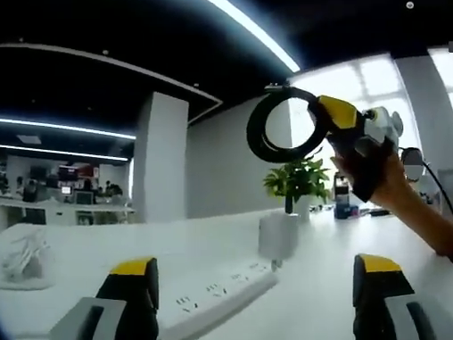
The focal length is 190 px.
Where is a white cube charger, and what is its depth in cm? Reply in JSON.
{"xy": [276, 234], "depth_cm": 17.4}
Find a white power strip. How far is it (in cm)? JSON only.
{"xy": [211, 294], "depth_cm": 18.4}
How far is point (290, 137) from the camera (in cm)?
262.6
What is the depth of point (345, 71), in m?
2.145
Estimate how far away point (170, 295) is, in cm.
16.3
